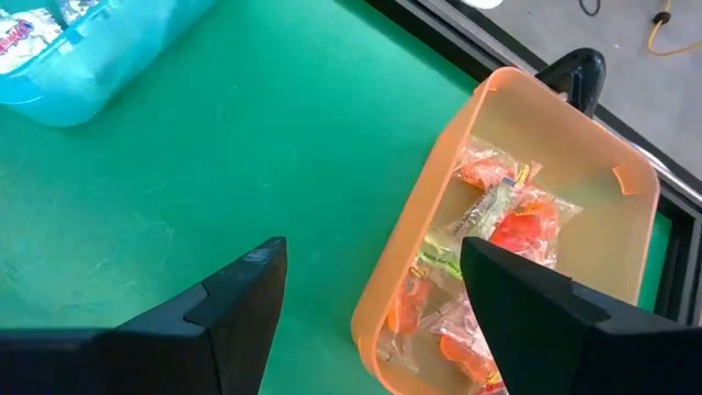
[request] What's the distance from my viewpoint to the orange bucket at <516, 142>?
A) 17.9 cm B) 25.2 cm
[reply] B
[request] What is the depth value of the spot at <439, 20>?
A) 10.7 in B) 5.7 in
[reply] A
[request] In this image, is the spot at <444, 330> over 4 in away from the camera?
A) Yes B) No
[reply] A
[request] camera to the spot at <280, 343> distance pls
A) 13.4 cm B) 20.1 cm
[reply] B
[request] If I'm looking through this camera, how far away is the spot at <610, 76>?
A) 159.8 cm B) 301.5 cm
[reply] A
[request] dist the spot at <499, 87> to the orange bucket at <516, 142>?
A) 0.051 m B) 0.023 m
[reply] A
